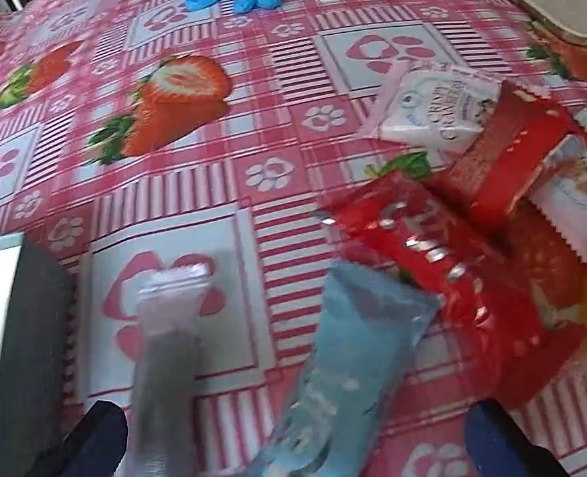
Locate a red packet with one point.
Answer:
(445, 275)

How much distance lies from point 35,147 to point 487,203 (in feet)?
0.793

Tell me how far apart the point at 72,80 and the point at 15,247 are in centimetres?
18.4

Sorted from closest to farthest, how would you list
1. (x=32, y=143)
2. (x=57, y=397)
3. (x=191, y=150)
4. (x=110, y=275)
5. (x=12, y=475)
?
1. (x=12, y=475)
2. (x=57, y=397)
3. (x=110, y=275)
4. (x=191, y=150)
5. (x=32, y=143)

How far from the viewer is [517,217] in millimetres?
139

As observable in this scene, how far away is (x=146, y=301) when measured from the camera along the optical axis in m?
0.141

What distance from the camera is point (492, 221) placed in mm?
123

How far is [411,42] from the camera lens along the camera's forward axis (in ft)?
0.694

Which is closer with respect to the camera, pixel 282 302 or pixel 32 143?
pixel 282 302

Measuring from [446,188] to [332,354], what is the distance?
70 mm

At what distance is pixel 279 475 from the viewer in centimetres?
9.3

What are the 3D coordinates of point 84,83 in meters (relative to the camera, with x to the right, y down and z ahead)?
(-0.142, -0.110, 0.243)

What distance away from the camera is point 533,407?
103 mm

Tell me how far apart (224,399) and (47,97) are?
0.833 feet

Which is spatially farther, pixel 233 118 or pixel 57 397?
pixel 233 118

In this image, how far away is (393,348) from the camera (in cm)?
10.9

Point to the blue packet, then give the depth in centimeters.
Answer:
(338, 409), 9.9 centimeters

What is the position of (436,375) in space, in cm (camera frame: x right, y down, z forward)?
(4.4, 4.1, 11.4)

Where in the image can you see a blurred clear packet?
[164, 409]

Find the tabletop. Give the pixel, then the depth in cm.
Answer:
(197, 54), 23.0 cm

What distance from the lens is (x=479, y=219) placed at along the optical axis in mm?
124
